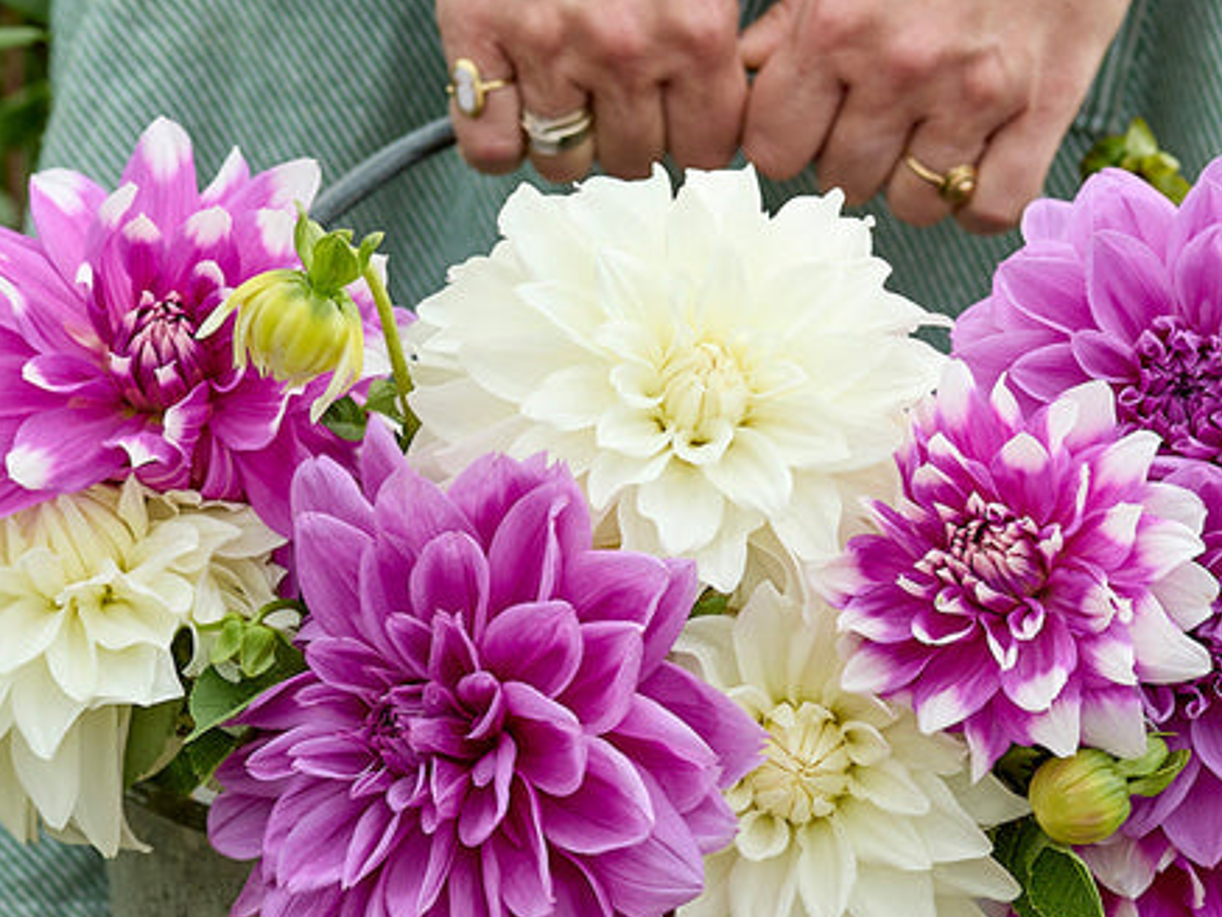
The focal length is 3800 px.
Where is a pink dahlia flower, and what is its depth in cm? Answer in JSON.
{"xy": [479, 770], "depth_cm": 90.9}
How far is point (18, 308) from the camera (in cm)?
95.1
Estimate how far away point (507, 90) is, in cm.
109.2
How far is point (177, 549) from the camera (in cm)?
95.3
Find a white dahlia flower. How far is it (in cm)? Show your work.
Position in the image: (678, 362)
Edge pixels: (420, 317), (913, 401)
Apparent size = √((913 - 420)² + (401 - 317)²) = 500 px
True size ≈ 12.5 cm
Depth = focal length × true size / apparent size = 3800 × 12.5 / 500 = 95.0 cm
